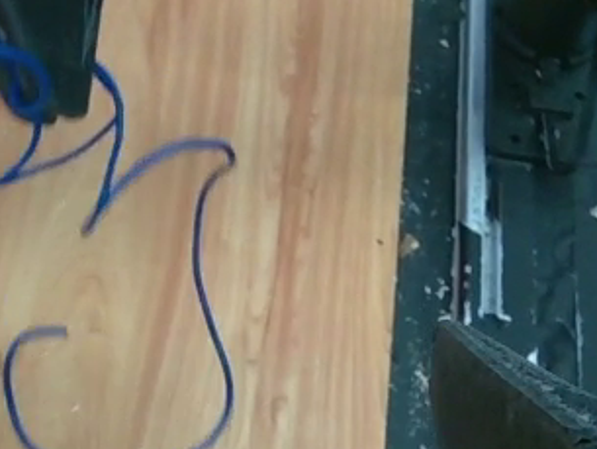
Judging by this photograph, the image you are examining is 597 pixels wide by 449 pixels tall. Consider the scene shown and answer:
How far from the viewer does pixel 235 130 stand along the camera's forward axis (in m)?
0.517

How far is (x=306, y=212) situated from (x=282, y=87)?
89 millimetres

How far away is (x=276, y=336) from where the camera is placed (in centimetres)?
46.3

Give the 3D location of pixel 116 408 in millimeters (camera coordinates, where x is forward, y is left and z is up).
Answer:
(429, 95, -95)

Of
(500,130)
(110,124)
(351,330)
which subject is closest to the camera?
(351,330)

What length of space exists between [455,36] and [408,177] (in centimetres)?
11.7

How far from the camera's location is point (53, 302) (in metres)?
0.449

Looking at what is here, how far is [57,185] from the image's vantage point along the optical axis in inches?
18.93

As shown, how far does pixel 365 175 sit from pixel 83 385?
0.207 m

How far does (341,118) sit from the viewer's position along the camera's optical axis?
21.01 inches

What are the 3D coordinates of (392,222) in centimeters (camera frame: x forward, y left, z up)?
(50.6, -5.3, 0.1)

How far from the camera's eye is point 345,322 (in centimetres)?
47.3

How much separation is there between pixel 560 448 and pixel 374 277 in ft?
1.271

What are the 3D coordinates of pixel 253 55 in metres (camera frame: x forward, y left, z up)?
(0.544, 0.030, 0.107)

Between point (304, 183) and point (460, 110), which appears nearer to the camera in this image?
point (304, 183)

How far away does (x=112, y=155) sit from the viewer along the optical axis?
495 millimetres

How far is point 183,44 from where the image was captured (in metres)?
0.540

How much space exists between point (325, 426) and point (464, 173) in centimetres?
18.2

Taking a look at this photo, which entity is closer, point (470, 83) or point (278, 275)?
point (278, 275)

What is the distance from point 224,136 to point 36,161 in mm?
114

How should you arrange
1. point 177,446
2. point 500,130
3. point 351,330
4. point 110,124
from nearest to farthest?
point 177,446 < point 351,330 < point 110,124 < point 500,130

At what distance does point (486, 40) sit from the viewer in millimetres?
574

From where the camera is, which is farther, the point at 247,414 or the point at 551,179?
the point at 551,179
